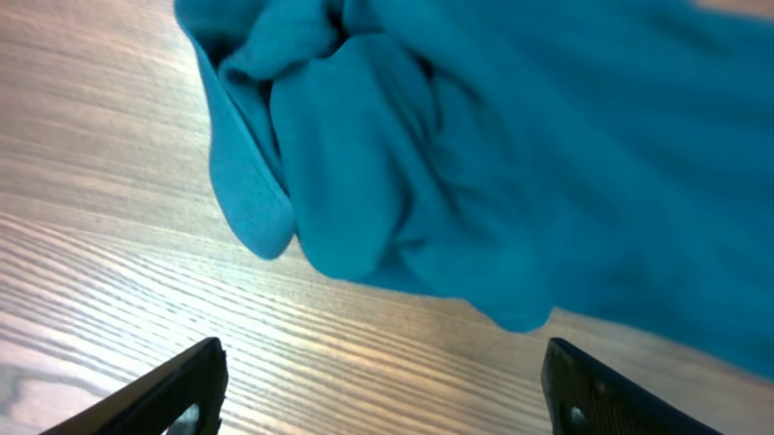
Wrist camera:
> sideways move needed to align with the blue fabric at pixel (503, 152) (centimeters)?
From here, 7.3 centimeters to the right.
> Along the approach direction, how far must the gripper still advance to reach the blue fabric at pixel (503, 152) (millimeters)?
About 168 millimeters.
